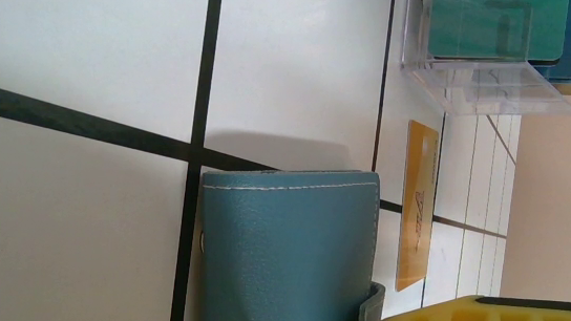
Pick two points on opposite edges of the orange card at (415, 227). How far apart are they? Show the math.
True size ≈ 8.6 cm
Edges: (411, 284), (425, 126)
Size in the image = √((425 − 411)² + (284 − 126)²) = 159 px
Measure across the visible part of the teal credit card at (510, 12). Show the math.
True size ≈ 5.4 cm
Edges: (432, 10), (566, 15)
Size in the image = √((566 − 432)² + (15 − 10)²) = 134 px
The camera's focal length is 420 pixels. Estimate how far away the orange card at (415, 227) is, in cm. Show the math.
Depth = focal length × true size / size in the image = 420 × 8.6 / 159 = 22.7 cm
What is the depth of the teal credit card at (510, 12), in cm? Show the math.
Depth = focal length × true size / size in the image = 420 × 5.4 / 134 = 16.9 cm
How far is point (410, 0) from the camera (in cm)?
18.1
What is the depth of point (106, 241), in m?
0.075
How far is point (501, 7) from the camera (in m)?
0.174
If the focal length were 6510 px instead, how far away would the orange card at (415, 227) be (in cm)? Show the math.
Depth = focal length × true size / size in the image = 6510 × 8.6 / 159 = 352.1 cm
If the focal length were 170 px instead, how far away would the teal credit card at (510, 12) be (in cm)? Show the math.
Depth = focal length × true size / size in the image = 170 × 5.4 / 134 = 6.9 cm
